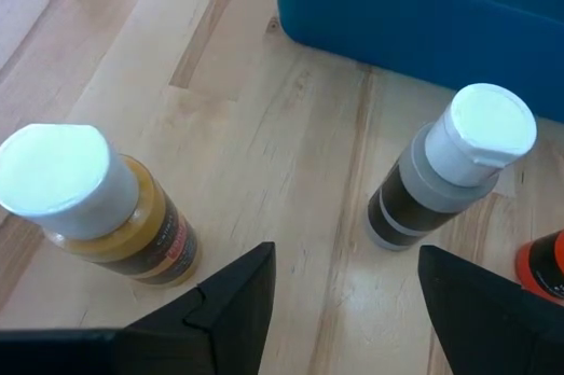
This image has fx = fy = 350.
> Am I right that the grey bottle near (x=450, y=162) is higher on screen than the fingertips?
Yes.
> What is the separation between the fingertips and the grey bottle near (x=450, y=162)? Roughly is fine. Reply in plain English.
My estimate: 43 millimeters.
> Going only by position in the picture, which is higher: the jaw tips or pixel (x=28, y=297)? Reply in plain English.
The jaw tips are higher in the picture.
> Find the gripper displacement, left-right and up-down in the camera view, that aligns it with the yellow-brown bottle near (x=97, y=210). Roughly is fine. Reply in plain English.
66 millimeters left and 22 millimeters up in the gripper frame.
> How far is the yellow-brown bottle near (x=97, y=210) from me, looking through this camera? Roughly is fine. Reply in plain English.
Around 88 millimeters.
